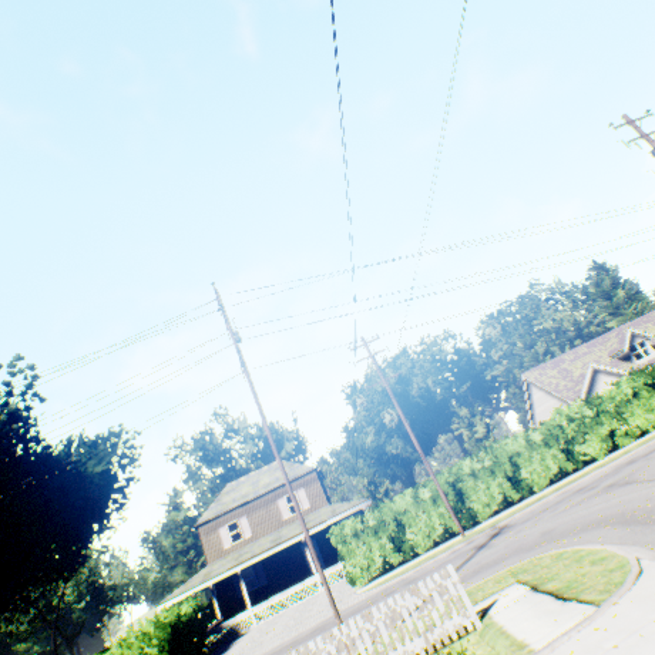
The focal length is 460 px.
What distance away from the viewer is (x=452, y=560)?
65.4 ft

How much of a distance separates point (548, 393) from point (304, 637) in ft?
102

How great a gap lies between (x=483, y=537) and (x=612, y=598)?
47.5 ft

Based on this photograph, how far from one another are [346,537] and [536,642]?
19.0 metres

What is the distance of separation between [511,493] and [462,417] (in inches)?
1014

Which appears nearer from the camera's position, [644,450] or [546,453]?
[644,450]

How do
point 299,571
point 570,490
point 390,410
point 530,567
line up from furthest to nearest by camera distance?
point 390,410 > point 299,571 > point 570,490 > point 530,567

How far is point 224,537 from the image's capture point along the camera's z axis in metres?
37.7

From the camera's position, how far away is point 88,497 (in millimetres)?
50322

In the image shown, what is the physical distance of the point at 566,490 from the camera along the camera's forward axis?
22769mm

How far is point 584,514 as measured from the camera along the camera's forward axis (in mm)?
15669

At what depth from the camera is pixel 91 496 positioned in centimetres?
4884

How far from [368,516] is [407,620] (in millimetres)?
16138

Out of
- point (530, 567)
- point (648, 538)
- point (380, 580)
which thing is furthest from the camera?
point (380, 580)

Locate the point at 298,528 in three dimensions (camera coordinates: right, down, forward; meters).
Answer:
(-2.14, 15.00, 35.66)

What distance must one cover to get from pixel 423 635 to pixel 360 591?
1440 centimetres

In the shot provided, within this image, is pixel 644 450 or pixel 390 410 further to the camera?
pixel 390 410

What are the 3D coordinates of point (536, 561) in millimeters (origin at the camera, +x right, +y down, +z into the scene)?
(5667, 6285, 12794)

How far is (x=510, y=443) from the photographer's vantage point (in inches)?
1069

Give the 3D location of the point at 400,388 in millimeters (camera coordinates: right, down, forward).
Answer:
(12852, 10237, 80076)

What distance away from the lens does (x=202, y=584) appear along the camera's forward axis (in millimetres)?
33811

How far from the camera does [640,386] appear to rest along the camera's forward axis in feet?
91.3

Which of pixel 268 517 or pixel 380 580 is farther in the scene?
pixel 268 517
